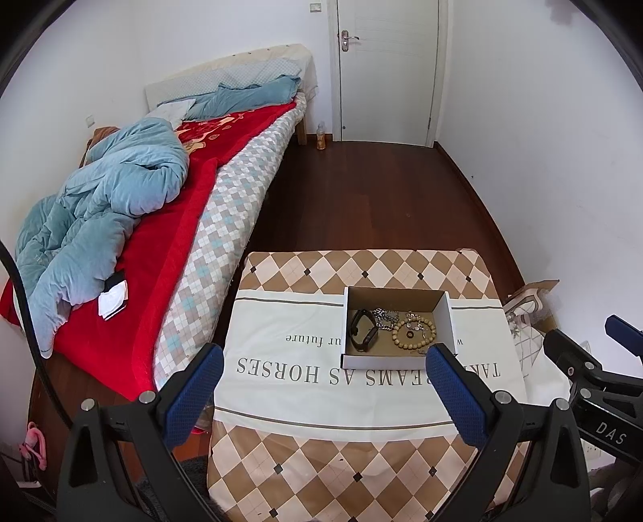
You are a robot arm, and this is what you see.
**Next: the spot at <365, 196> or the spot at <285, 376>, which is closer to the camera?**
spot at <285, 376>

**Next: the spot at <415, 321> or the spot at <293, 209>, which is closer to the camera?**
spot at <415, 321>

**Next: the spot at <312, 380> or the spot at <259, 333>, which is closer to the camera?**
spot at <312, 380>

**At what distance from the camera does the spot at <135, 148> appear? [inches] Leave out the unit.**
23.0

**Taking depth into account, what's the distance between the spot at <135, 148> and the spot at <365, 196>? [inches] Leave out the unit.**
49.4

